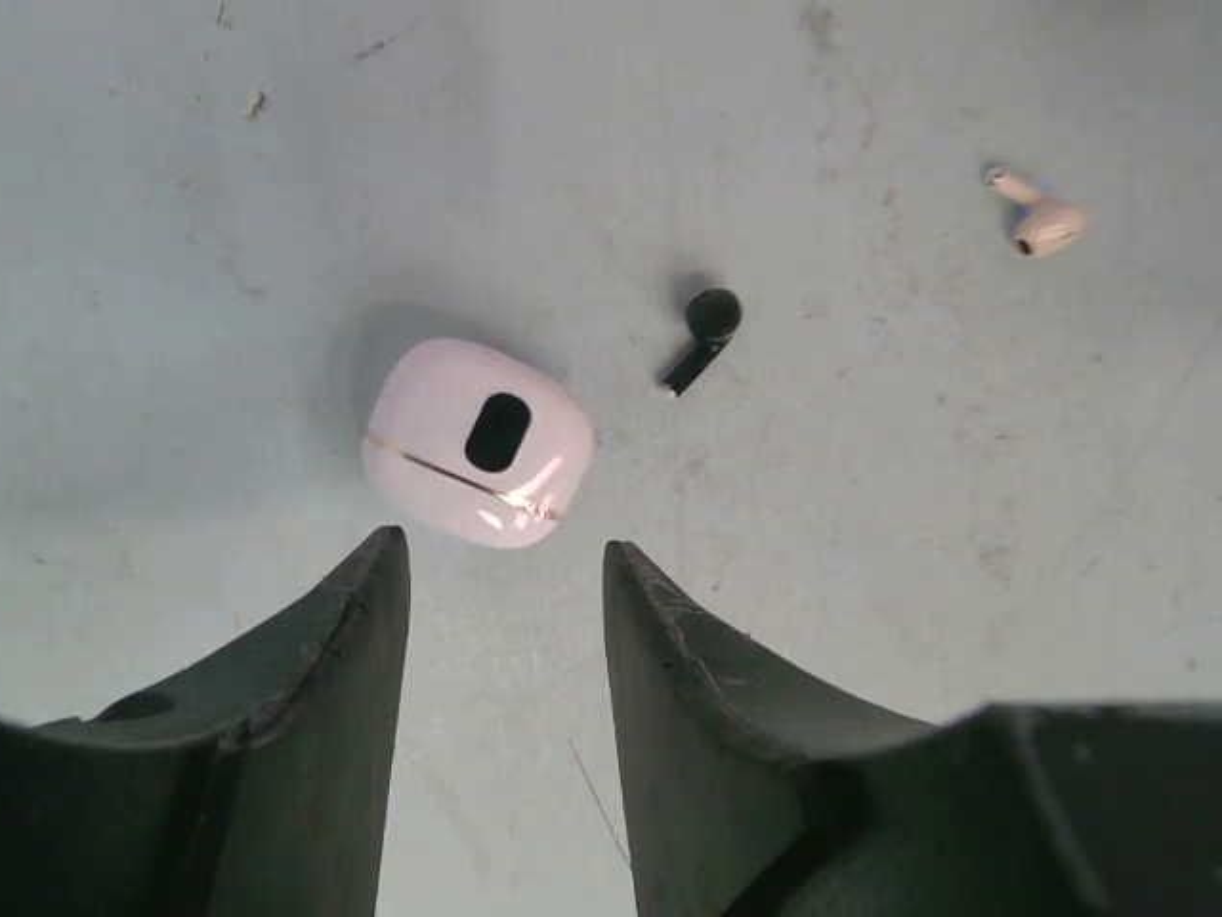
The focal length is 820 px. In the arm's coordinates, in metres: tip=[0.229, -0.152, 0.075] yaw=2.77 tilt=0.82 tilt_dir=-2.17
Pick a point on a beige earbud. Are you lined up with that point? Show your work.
Beige earbud: at (1043, 220)
Going straight down, the gripper lands at: (453, 517)
Error right in the image ≈ 0.177 m
Error up in the image ≈ 0.080 m
Image right, in the arm's axes = (cos(yaw), sin(yaw)) = (cos(2.77), sin(2.77)) = (-0.932, 0.363)
Image up, in the arm's axes = (-sin(yaw), cos(yaw)) = (-0.363, -0.932)
Move = error right × image right + error up × image up = 0.177 × (-0.932, 0.363) + 0.080 × (-0.363, -0.932) = (-0.194, -0.010) m
Goal = tip + move = (0.229, -0.152) + (-0.194, -0.010) = (0.035, -0.162) m
Length of the move = √((-0.194)² + (-0.010)²) = 0.194 m
Lined up (within 0.02 m)? 0.194 ≥ 0.02, so no
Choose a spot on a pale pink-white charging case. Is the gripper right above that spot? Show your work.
Pale pink-white charging case: at (480, 440)
Going straight down, the gripper lands at: (453, 517)
Error right in the image ≈ 0.006 m
Error up in the image ≈ 0.018 m
Image right, in the arm's axes = (cos(yaw), sin(yaw)) = (cos(2.77), sin(2.77)) = (-0.932, 0.363)
Image up, in the arm's axes = (-sin(yaw), cos(yaw)) = (-0.363, -0.932)
Move = error right × image right + error up × image up = 0.006 × (-0.932, 0.363) + 0.018 × (-0.363, -0.932) = (-0.012, -0.015) m
Goal = tip + move = (0.229, -0.152) + (-0.012, -0.015) = (0.217, -0.167) m
Length of the move = √((-0.012)² + (-0.015)²) = 0.019 m
Lined up (within 0.02 m)? 0.019 < 0.02, so yes
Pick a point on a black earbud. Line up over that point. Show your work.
Black earbud: at (703, 335)
Going straight down, the gripper lands at: (453, 517)
Error right in the image ≈ 0.069 m
Error up in the image ≈ 0.044 m
Image right, in the arm's axes = (cos(yaw), sin(yaw)) = (cos(2.77), sin(2.77)) = (-0.932, 0.363)
Image up, in the arm's axes = (-sin(yaw), cos(yaw)) = (-0.363, -0.932)
Move = error right × image right + error up × image up = 0.069 × (-0.932, 0.363) + 0.044 × (-0.363, -0.932) = (-0.080, -0.016) m
Goal = tip + move = (0.229, -0.152) + (-0.080, -0.016) = (0.149, -0.168) m
Length of the move = √((-0.080)² + (-0.016)²) = 0.082 m
Lined up before the move (within 0.02 m)? 0.082 ≥ 0.02, so no
